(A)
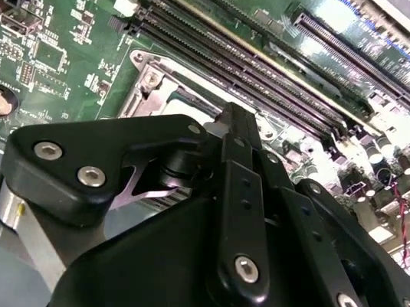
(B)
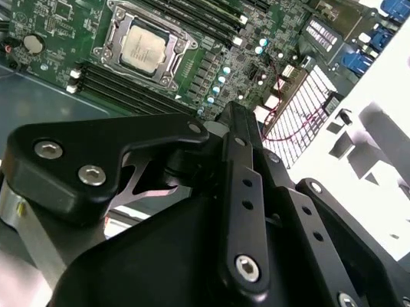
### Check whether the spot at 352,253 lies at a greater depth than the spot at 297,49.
Nope

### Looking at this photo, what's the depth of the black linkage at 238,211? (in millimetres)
Roughly 80 millimetres

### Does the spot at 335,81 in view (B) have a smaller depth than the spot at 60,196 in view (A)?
Nope

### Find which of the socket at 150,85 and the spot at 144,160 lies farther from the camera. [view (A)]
The socket at 150,85

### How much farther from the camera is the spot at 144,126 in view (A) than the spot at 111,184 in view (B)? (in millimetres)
26 millimetres

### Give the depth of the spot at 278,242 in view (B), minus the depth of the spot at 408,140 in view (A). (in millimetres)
-104 millimetres

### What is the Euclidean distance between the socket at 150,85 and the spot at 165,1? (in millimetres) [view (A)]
Roughly 48 millimetres

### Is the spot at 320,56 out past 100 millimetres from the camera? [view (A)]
Yep

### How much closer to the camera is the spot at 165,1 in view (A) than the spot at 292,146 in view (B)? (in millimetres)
114 millimetres

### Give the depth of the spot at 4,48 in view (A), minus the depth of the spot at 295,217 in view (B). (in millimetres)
89 millimetres

